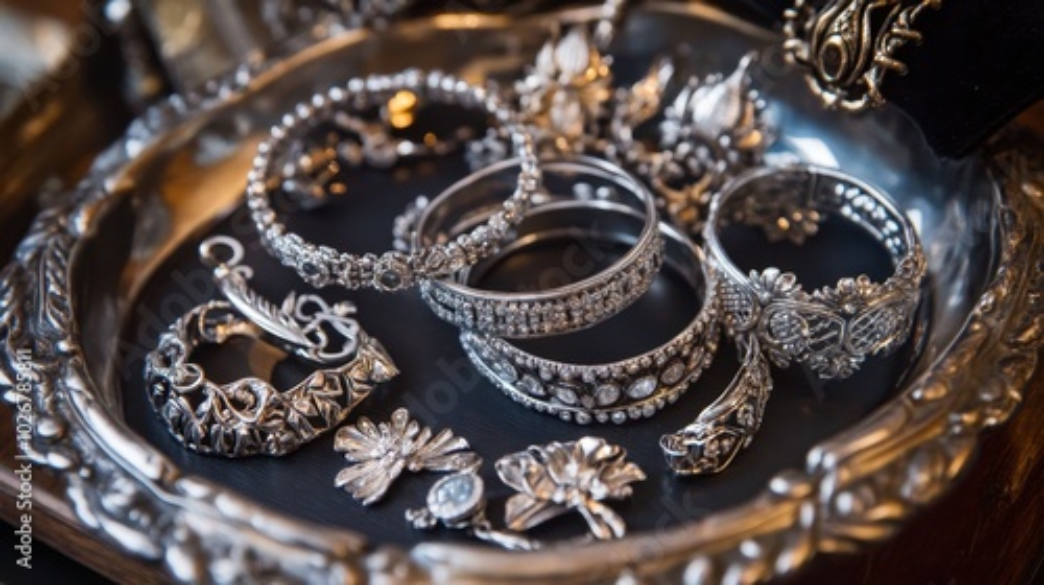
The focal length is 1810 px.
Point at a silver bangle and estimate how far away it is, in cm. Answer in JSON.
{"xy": [393, 260], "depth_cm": 40.5}
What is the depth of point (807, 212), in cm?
44.3
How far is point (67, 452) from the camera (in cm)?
38.3
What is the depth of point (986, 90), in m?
0.40
